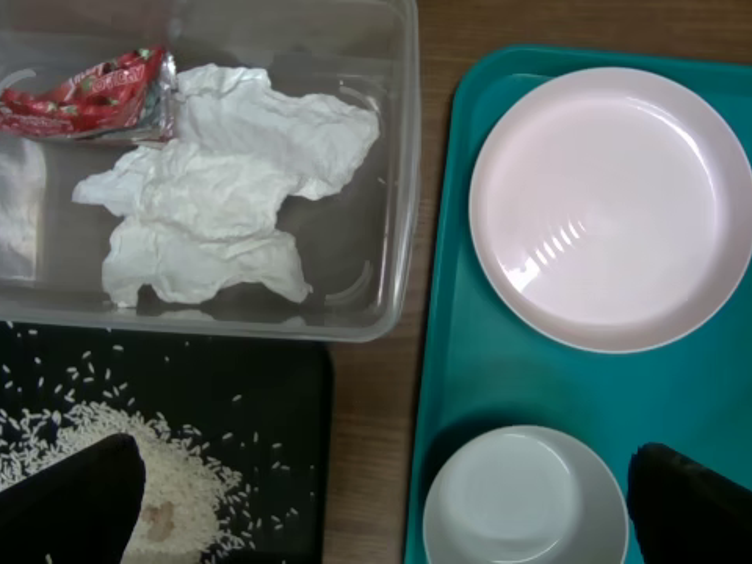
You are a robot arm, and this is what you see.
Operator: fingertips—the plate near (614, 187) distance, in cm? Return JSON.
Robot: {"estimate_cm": 31.3}
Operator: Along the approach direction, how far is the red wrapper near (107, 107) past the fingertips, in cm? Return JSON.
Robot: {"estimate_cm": 26.3}
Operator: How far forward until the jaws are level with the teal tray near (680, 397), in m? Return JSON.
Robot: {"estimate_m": 0.207}
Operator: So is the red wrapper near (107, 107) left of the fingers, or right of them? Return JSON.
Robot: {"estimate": "left"}
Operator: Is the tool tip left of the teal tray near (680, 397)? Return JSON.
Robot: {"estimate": true}
